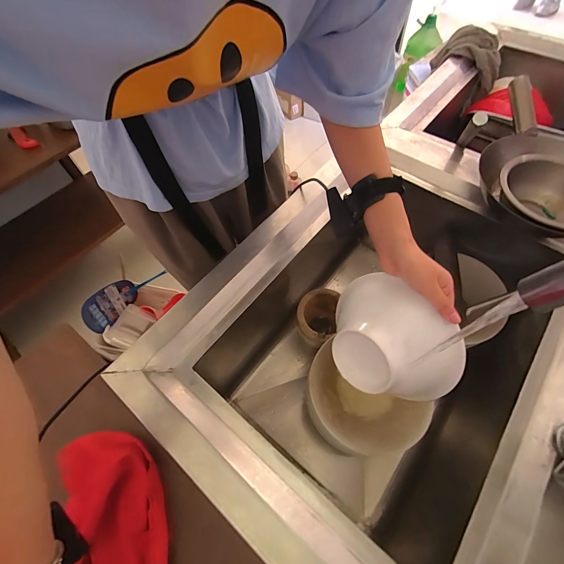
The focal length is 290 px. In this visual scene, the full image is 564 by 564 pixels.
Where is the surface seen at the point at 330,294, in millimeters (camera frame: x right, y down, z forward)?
(102, 27, 612)

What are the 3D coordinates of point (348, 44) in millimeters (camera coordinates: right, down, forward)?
(63, -226, 278)

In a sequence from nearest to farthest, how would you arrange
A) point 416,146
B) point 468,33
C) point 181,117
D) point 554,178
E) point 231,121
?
point 181,117 → point 231,121 → point 554,178 → point 416,146 → point 468,33

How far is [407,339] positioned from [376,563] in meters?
0.240

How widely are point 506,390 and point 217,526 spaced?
1.727ft

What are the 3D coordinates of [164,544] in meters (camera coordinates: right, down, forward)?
(-0.150, 0.335, 0.373)

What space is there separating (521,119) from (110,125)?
2.247 feet

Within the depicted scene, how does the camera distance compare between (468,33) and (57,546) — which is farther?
(468,33)

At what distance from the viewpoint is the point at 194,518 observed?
404 millimetres

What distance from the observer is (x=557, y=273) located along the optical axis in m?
0.182

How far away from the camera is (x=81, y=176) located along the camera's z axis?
1.303m

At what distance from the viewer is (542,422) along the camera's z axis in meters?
0.366

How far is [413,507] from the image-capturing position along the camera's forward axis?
0.603 m

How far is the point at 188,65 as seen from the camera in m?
0.208

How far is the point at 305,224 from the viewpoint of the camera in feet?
1.755

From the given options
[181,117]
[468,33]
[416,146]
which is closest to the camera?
[181,117]

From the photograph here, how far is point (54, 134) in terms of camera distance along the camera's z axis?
36.29 inches

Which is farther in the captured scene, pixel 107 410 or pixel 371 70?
pixel 107 410

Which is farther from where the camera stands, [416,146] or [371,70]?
[416,146]

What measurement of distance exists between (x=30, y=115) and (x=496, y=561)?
1.934ft

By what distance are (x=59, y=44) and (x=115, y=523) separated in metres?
0.509

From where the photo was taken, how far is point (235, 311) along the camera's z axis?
461mm

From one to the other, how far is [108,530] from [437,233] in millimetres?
788
